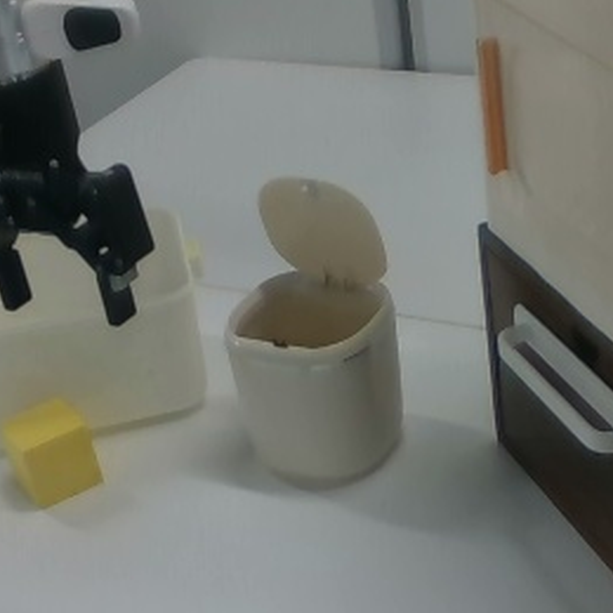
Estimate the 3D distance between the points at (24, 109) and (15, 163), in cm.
3.3
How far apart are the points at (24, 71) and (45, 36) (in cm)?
2.8
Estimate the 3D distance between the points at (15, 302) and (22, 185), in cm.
10.2
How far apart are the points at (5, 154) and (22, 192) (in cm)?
4.4
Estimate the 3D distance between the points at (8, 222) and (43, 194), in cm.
4.4
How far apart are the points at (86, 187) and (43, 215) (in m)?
0.034
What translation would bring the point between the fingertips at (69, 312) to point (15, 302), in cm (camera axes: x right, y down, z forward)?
-3.9, -0.7, 1.6
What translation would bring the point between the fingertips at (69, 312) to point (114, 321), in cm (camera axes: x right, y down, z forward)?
3.5, 0.8, -3.3
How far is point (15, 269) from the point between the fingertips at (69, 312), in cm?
4.9
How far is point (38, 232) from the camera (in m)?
0.894
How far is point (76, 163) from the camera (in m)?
0.867
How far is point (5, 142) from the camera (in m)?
0.836
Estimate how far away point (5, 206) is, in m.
0.885
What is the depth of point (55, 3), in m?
0.810
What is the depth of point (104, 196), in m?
0.846
